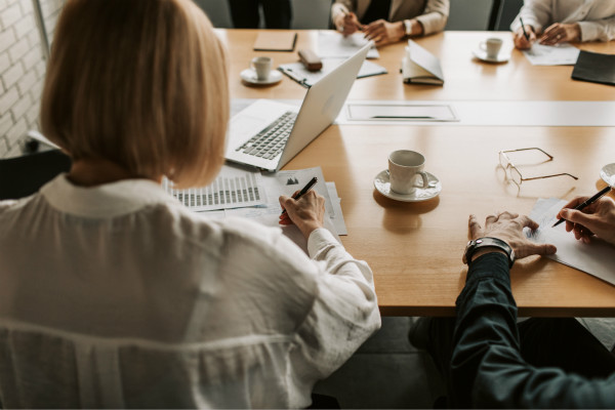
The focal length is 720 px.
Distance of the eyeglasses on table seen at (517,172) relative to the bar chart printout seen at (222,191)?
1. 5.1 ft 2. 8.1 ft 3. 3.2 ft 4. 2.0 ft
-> 4
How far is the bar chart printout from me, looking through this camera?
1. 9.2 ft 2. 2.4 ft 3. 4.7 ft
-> 3
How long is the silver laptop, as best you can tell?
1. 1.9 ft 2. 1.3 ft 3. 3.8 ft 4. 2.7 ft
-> 2
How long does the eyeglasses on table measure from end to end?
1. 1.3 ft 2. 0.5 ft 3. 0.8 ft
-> 2
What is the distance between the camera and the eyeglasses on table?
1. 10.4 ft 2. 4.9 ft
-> 2
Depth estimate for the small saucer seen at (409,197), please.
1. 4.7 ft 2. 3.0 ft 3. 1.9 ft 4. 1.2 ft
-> 1
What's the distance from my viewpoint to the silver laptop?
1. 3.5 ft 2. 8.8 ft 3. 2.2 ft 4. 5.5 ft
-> 4
